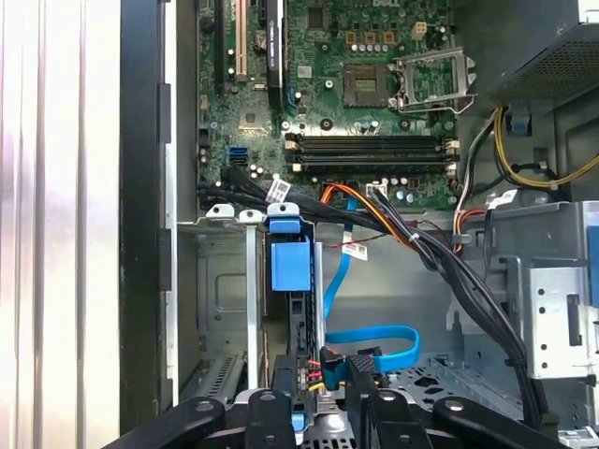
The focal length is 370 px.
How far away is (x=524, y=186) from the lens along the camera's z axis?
316 millimetres

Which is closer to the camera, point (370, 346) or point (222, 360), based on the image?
point (222, 360)

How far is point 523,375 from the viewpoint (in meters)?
0.226

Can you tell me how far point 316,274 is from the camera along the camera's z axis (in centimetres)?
21.1

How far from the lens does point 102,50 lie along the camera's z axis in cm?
36.4

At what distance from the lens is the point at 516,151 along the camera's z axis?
1.207 ft

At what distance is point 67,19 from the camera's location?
364 millimetres

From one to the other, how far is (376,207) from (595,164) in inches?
7.20

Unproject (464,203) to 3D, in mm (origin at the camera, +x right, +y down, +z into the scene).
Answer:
(155, -25, 343)

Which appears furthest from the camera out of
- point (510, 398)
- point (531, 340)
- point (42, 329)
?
point (42, 329)

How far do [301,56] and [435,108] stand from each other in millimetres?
135

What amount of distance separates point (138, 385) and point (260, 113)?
0.833 feet

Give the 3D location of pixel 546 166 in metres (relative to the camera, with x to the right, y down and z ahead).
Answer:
(0.246, -0.063, 0.364)

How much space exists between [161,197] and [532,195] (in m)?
0.346

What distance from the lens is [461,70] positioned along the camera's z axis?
0.332 m

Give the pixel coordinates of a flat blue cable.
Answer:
[374,337]

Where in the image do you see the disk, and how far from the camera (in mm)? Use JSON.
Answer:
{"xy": [299, 328], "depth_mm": 206}

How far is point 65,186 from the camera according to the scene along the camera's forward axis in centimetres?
35.4

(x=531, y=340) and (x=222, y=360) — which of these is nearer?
(x=531, y=340)
